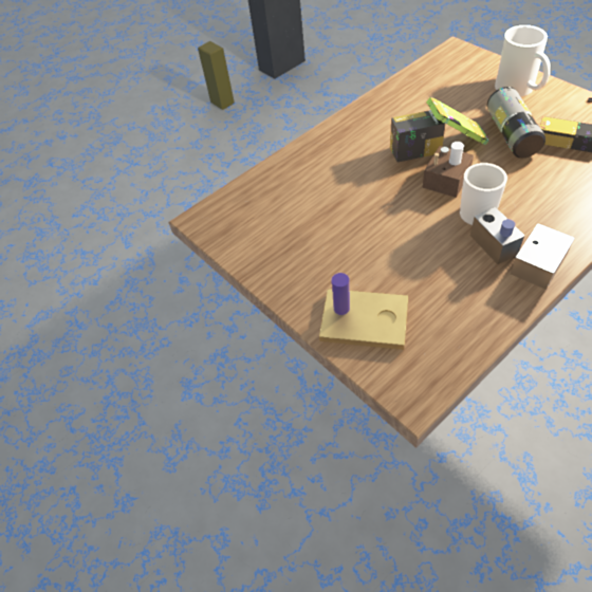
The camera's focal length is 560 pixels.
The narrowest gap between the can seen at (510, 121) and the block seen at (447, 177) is 0.071 m.
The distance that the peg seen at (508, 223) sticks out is 0.017 m.
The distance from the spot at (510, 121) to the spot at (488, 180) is 0.153 m.
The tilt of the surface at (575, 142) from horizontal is 90°.
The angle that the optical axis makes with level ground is 53°.
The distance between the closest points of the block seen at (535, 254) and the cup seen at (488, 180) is 0.063 m.
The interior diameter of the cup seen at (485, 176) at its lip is 0.053 m.
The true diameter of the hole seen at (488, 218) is 0.018 m.
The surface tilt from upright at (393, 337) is 89°.
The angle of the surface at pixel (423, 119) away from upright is 90°.
